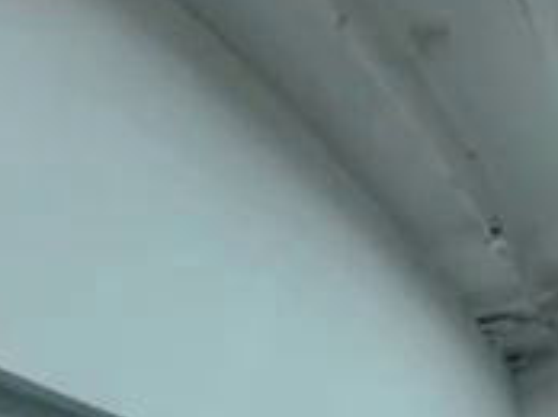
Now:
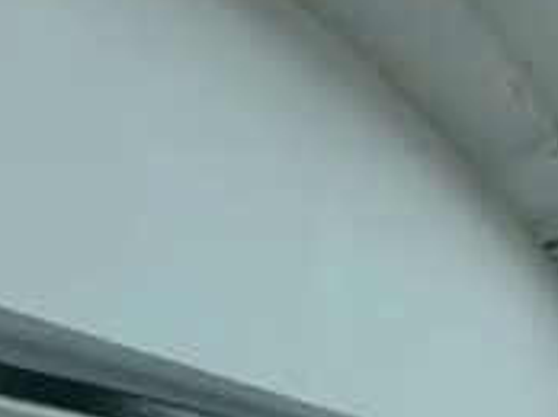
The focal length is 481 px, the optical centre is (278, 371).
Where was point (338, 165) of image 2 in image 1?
[276, 241]
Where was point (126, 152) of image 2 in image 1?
[81, 223]
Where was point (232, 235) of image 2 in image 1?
[165, 302]
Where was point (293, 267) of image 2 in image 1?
[218, 333]
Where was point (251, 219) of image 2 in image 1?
[185, 289]
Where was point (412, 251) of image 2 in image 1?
[337, 323]
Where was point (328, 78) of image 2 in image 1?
[280, 159]
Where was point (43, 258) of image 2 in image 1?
out of view
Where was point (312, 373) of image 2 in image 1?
out of view
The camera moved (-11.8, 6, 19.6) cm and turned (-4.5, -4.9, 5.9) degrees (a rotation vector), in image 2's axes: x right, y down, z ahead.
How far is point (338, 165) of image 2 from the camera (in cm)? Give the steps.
Match in image 1: (276, 241)
Lens distortion: too large to triangulate
Depth by eye ≈ 155.6 cm
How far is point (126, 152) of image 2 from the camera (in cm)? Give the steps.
Match in image 1: (81, 223)
Lens distortion: too large to triangulate
Depth by eye ≈ 102.0 cm
